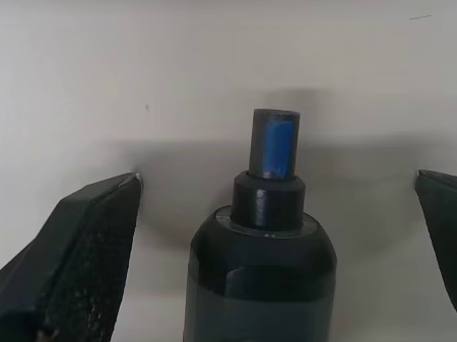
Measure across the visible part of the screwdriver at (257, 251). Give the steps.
Real size ≈ 3.1 cm
Endpoints: (190, 247), (335, 257)
Size in the image = √((335 - 190)² + (257 - 247)²) = 145 px
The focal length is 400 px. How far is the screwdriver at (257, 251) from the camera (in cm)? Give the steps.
Distance from the camera = focal length · real size / size in the image = 400 · 3.1 / 145 = 8.6 cm
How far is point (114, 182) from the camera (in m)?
0.087
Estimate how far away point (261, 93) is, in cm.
10.0
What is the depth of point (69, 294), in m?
0.063
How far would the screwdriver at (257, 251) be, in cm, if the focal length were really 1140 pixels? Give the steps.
Distance from the camera = focal length · real size / size in the image = 1140 · 3.1 / 145 = 24.4 cm
